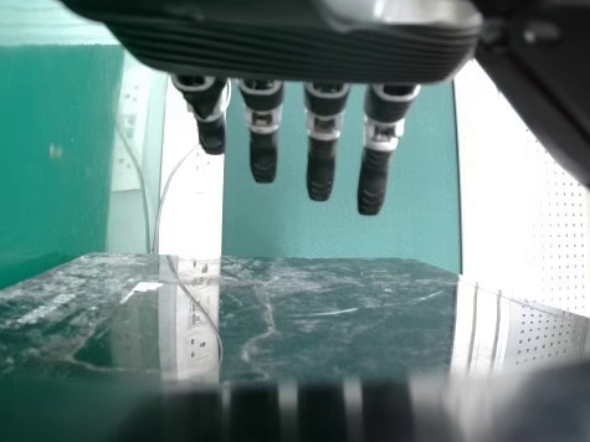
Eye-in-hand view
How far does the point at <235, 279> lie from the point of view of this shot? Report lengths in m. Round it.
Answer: 0.26 m
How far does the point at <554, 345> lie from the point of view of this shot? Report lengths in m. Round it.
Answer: 0.16 m
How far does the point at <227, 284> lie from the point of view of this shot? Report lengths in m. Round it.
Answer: 0.25 m
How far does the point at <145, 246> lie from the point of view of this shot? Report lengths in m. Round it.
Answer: 0.59 m
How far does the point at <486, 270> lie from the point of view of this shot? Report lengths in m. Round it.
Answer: 0.74 m
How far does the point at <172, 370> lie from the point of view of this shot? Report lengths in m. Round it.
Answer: 0.13 m
